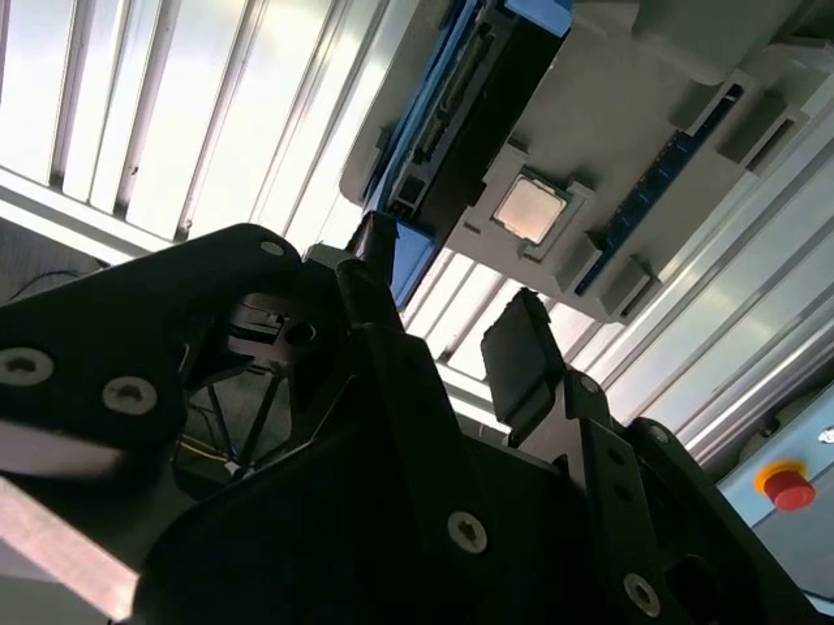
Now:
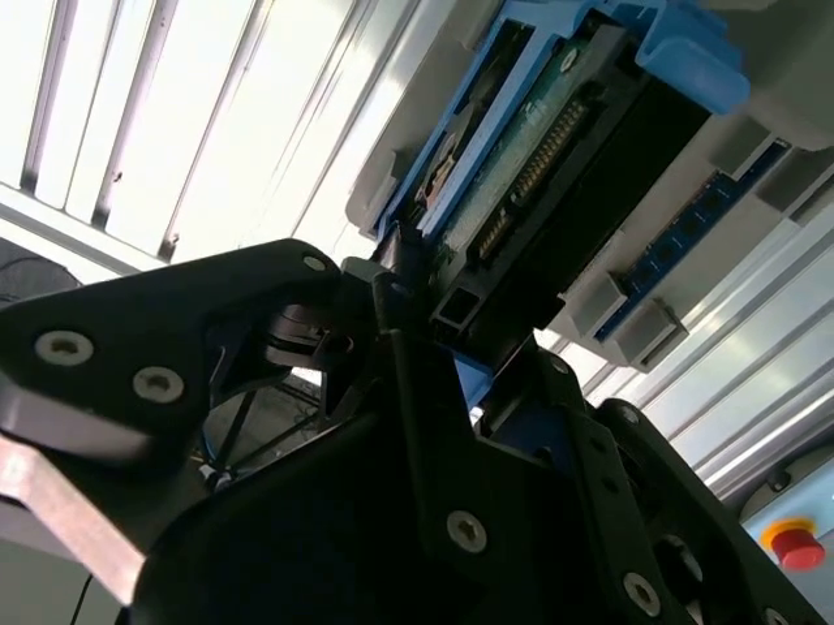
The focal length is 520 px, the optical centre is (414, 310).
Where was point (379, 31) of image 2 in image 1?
[360, 22]
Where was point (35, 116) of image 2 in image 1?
[60, 119]
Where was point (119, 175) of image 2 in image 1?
[135, 168]
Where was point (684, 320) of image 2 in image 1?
[662, 275]
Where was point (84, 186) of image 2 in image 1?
[105, 181]
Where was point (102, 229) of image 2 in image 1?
[123, 219]
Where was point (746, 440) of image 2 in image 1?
[734, 391]
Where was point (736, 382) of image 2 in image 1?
[719, 333]
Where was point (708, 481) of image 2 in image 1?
[700, 435]
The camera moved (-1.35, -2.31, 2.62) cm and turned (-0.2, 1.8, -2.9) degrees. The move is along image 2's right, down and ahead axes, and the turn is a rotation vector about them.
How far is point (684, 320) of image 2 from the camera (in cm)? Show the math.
Same point in image 1: (662, 275)
Lens distortion: small
Without the rotation = (662, 275) rotated by (0.2, -1.8, 2.9) degrees = (644, 286)
Parallax in x = 644 - 684 = -40 px
Pixels from centre = 644 - 414 = 230 px
Depth = (focal length · move right - pixels from centre · move ahead) / parallax = (520 · (-1.35) - 230 · 2.62) / (-40) = (-702 - 602.6) / (-40) = -1304.6 / (-40) = 32.6 cm
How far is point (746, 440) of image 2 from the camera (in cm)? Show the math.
Same point in image 1: (734, 391)
Lens distortion: small
Without the rotation = (734, 391) rotated by (0.2, -1.8, 2.9) degrees = (707, 403)
Parallax in x = 707 - 746 = -39 px
Pixels from centre = 707 - 414 = 293 px
Depth = (focal length · move right - pixels from centre · move ahead) / parallax = (520 · (-1.35) - 293 · 2.62) / (-39) = (-702 - 767.66) / (-39) = -1469.66 / (-39) = 37.7 cm
